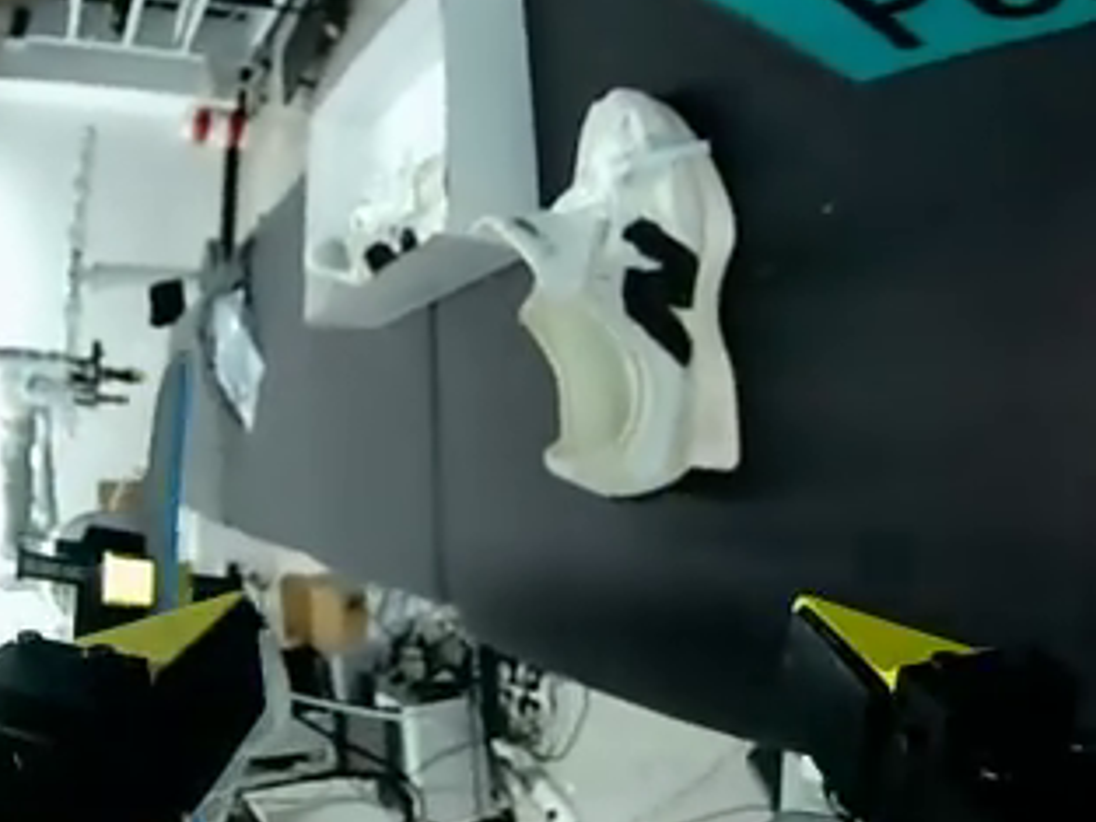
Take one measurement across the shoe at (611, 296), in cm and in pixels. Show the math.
Physical span ≈ 14.4 cm
Edges: (522, 322), (727, 265)
Span in pixels = √((727 − 522)² + (322 − 265)²) = 213 px
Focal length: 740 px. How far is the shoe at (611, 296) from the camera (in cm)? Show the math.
Distance from the camera = focal length × physical span ÷ span in pixels = 740 × 14.4 ÷ 213 = 50.0 cm
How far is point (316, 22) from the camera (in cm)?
346.0
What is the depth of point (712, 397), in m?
0.48
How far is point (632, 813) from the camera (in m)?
1.58
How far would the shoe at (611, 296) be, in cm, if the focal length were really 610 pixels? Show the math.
Distance from the camera = focal length × physical span ÷ span in pixels = 610 × 14.4 ÷ 213 = 41.2 cm
